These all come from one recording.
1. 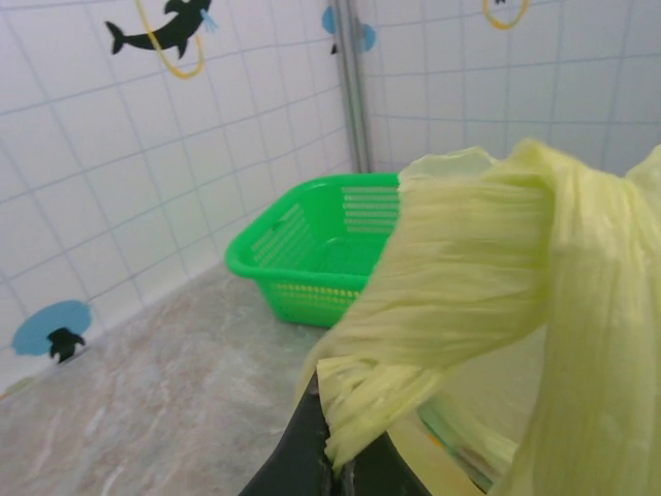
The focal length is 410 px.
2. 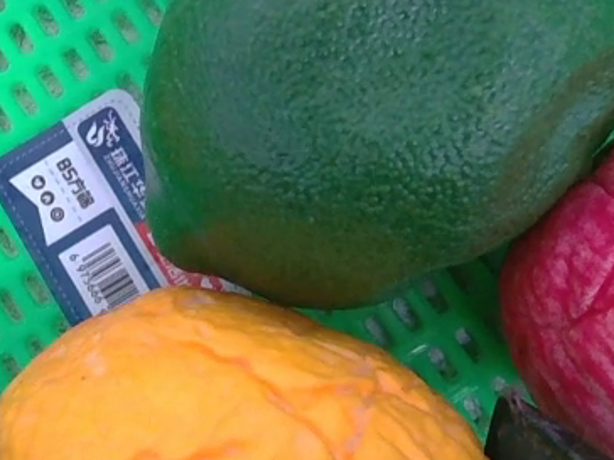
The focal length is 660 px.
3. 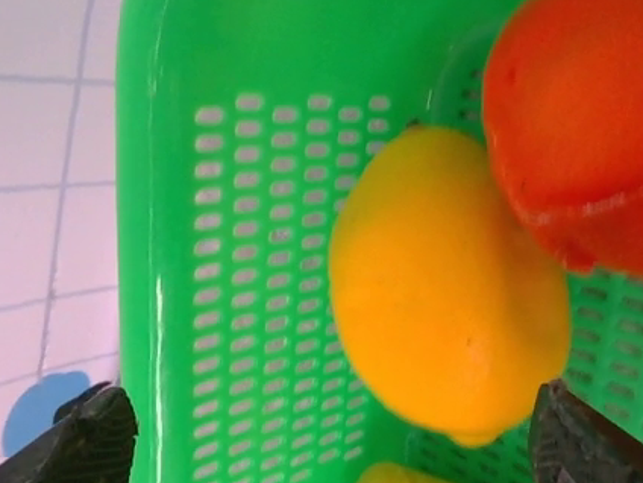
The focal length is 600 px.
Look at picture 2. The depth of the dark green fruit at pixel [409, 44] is 0.076 m.
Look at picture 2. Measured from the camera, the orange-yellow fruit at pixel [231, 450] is 0.071 m away.
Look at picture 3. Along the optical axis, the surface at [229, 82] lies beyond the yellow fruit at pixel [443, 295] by 0.021 m.
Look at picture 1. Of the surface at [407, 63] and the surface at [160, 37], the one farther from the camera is the surface at [407, 63].
